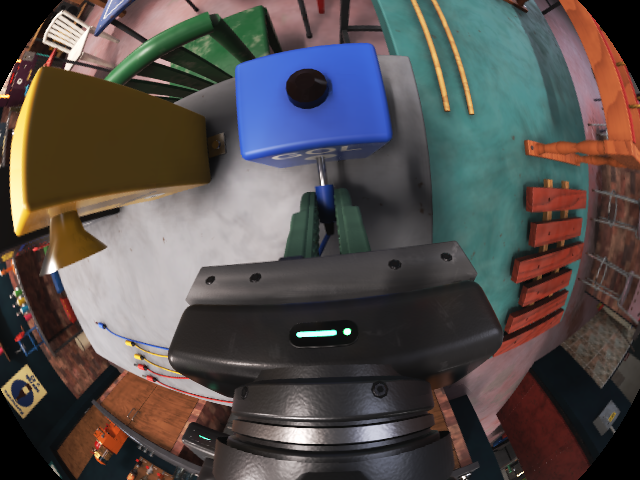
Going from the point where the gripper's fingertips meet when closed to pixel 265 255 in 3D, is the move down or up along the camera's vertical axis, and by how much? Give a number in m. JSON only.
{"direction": "down", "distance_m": 0.046}

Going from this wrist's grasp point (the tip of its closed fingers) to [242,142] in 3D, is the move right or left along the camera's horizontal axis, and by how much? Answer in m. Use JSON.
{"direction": "left", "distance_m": 0.050}

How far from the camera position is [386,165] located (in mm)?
191

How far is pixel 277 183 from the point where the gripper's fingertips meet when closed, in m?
0.068

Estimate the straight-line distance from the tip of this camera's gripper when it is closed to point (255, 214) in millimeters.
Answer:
88

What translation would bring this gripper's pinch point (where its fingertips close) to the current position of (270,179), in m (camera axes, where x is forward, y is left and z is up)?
(0.040, 0.054, 0.030)

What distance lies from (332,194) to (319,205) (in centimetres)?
1.3

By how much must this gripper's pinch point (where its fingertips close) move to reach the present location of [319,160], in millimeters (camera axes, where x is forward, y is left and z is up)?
(-13, 5, 29)

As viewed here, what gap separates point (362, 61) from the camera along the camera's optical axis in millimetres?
91

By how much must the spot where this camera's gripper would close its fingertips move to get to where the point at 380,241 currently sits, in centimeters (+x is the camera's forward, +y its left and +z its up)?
(5.0, -5.7, -3.1)

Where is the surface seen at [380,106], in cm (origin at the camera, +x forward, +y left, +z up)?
(9.9, -3.4, 7.4)

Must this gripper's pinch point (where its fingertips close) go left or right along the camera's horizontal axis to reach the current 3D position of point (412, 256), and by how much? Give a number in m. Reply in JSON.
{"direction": "right", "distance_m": 0.029}

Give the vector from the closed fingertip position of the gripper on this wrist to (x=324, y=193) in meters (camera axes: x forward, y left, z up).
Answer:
(-0.010, 0.002, 0.004)

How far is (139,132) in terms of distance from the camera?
0.320 feet

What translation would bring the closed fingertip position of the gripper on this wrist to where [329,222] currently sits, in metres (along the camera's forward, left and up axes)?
(-0.005, -0.002, -0.017)

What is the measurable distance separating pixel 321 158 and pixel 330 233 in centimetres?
5.7

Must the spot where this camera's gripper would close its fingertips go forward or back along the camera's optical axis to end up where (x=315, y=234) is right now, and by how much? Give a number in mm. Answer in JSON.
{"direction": "back", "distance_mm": 39}

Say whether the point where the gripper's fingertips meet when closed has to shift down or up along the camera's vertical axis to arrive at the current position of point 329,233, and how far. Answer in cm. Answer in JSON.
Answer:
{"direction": "down", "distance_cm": 2.5}

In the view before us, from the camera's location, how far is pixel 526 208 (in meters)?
0.225
